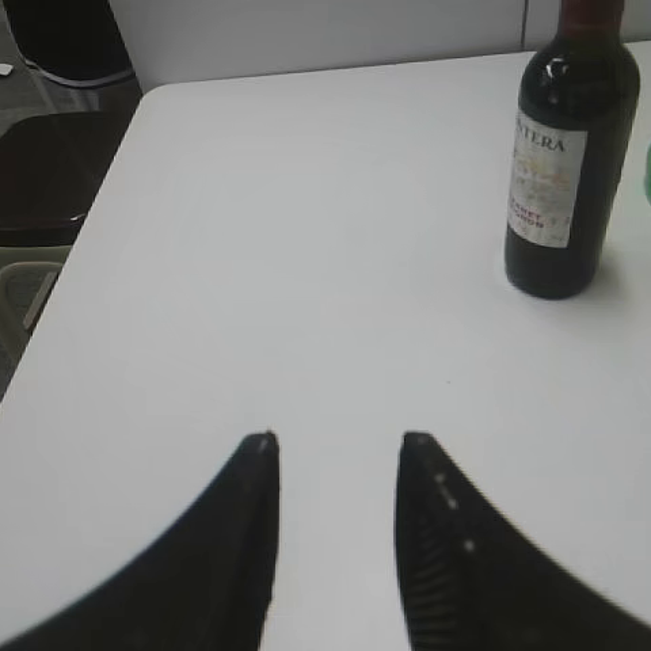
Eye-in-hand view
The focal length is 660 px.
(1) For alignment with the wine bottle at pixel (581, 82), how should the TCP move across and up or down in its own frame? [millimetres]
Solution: right 130 mm, then up 59 mm
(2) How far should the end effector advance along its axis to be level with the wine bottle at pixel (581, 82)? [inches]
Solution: 10.6 in
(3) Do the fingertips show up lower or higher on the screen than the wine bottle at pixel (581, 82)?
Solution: lower
